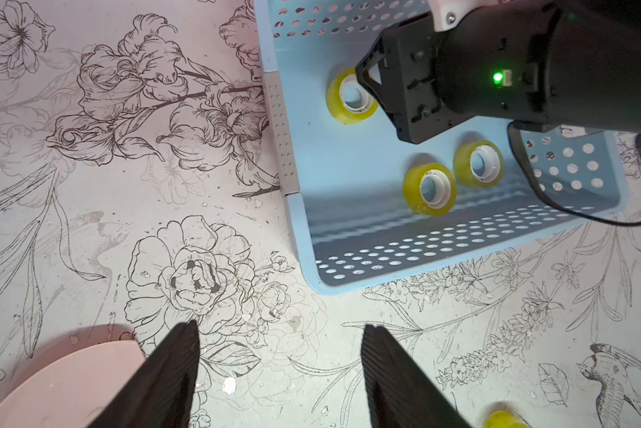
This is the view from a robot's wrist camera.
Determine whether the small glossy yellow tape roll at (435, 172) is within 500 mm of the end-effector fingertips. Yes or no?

Yes

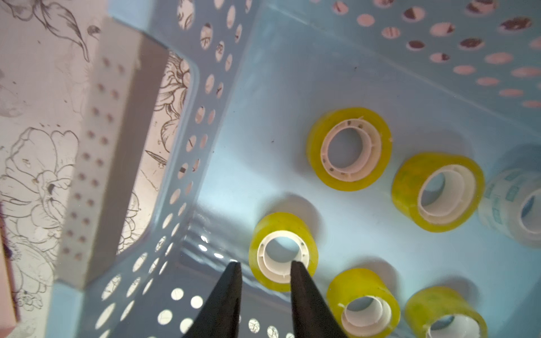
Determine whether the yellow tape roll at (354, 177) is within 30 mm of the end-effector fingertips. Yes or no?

No

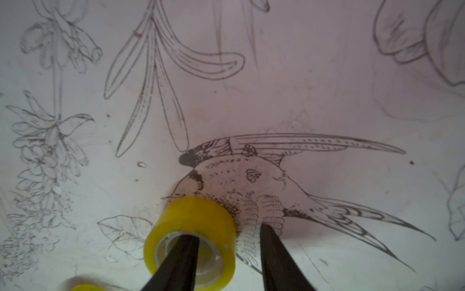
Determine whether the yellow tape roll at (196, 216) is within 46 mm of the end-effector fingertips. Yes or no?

Yes

